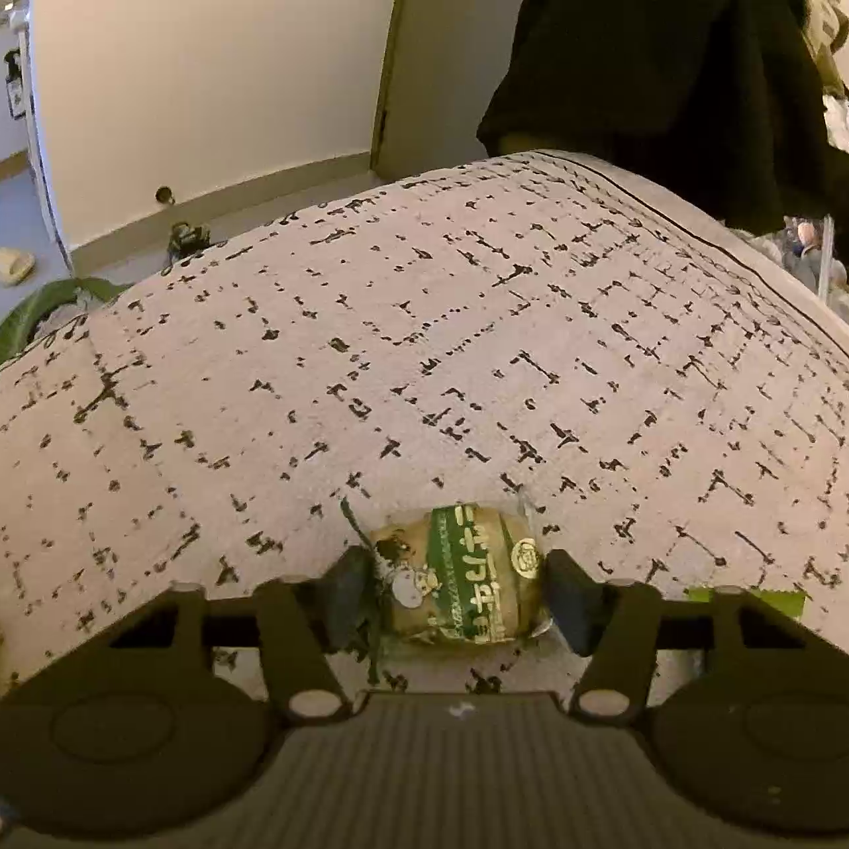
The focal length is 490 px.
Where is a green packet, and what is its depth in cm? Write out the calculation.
Pixel: (459, 572)
Edge pixels: (378, 588), (541, 563)
Size in pixels = sqrt((541 - 378)**2 + (588 - 563)**2) = 165 px
True size ~ 4.8 cm
Distance from the camera = focal length * true size / size in pixels = 490 * 4.8 / 165 = 14.3 cm
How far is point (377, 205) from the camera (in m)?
0.280
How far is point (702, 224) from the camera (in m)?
0.359
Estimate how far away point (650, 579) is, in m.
0.170
